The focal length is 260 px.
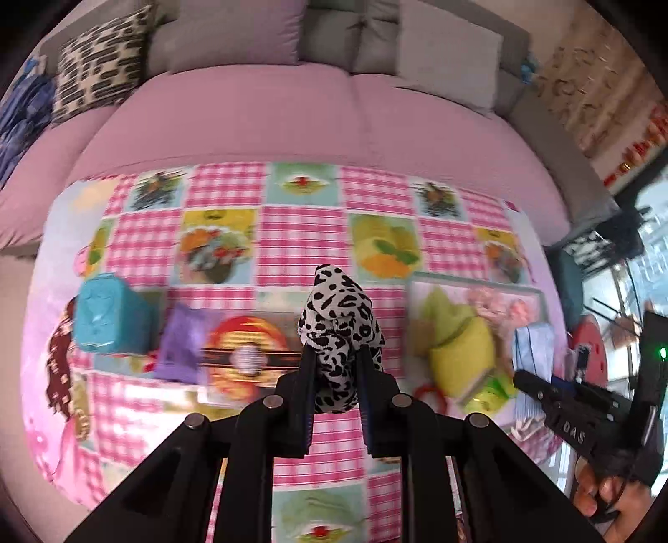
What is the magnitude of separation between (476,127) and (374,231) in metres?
0.619

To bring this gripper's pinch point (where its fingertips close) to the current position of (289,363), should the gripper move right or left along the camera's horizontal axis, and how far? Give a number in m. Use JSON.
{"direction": "left", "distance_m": 0.040}

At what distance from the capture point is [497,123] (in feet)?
2.203

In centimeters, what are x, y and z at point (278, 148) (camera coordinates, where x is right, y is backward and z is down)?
(-10.1, -42.0, -25.8)

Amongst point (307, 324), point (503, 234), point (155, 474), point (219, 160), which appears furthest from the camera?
point (503, 234)

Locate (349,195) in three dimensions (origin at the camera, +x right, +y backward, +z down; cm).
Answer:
(2.6, -38.8, -14.5)

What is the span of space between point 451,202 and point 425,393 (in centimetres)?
34.2

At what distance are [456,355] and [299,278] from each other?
22.0 centimetres

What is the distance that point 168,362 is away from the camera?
223mm

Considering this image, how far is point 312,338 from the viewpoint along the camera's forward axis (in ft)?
0.383

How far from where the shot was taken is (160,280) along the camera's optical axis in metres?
0.288

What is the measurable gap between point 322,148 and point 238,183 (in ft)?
0.606

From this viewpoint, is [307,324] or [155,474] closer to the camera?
[155,474]

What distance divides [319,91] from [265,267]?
0.524 meters

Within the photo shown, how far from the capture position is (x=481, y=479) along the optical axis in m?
0.041

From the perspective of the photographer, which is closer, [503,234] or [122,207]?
[122,207]

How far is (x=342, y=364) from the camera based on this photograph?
0.112m

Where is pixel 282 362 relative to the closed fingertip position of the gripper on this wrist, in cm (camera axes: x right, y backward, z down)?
(-4.6, -9.9, 3.5)

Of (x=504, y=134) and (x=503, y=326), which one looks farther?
(x=504, y=134)

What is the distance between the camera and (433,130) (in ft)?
1.761

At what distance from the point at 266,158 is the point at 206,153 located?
12.2 centimetres

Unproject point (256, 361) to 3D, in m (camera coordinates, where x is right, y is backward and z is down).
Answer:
(-0.070, -0.224, 0.068)

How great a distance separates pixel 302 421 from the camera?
0.068 metres

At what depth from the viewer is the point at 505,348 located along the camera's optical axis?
31.0cm

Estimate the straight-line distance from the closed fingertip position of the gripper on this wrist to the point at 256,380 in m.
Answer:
0.125

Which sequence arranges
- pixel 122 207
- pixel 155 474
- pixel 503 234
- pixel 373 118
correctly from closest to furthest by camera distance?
pixel 155 474
pixel 122 207
pixel 503 234
pixel 373 118

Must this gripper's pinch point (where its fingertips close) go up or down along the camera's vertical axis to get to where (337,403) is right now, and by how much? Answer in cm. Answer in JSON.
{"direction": "down", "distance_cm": 2.2}
